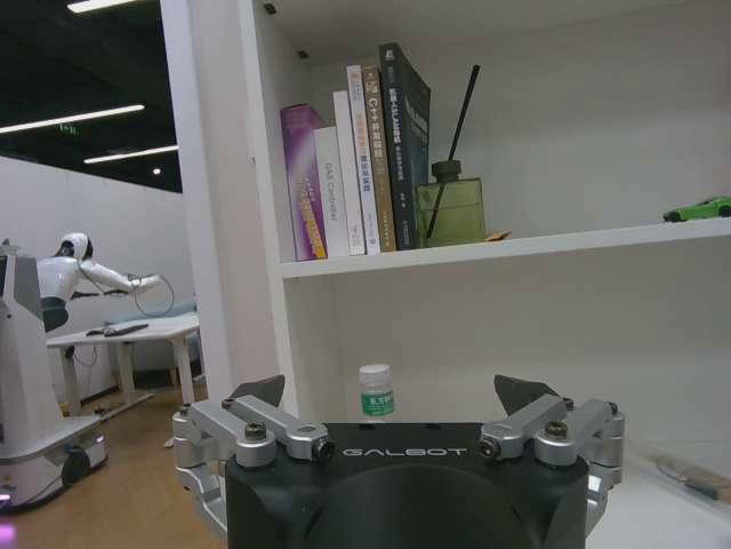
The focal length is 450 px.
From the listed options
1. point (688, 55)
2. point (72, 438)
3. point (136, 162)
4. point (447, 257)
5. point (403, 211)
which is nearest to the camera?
point (447, 257)

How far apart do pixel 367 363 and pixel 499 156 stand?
1.335 feet

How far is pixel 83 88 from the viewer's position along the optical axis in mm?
6014

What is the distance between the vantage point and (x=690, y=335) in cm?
69.1

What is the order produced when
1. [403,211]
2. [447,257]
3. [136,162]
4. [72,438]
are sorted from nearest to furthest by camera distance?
[447,257]
[403,211]
[72,438]
[136,162]

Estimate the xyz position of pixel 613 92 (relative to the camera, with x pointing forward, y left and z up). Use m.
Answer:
(0.683, -0.379, 0.289)

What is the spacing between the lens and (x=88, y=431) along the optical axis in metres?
2.568

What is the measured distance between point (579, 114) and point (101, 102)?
7.090 meters

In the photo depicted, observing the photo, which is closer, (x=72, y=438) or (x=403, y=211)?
(x=403, y=211)

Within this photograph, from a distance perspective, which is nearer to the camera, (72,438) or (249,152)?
(249,152)

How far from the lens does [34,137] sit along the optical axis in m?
6.643

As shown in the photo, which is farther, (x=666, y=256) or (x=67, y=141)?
(x=67, y=141)

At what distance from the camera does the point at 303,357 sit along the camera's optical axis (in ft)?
1.944

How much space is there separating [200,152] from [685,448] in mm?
932

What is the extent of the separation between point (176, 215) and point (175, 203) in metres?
0.155

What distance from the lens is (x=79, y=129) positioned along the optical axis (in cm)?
670.3

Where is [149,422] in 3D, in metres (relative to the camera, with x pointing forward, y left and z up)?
(3.338, 1.624, -1.059)

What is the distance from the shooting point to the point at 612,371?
2.343 feet

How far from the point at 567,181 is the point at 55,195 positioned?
4448 millimetres

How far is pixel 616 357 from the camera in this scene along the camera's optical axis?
0.712 metres

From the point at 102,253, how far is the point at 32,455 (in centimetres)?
253.4

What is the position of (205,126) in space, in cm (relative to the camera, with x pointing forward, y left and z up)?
(80.6, 29.1, 27.8)

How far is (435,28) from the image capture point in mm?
659
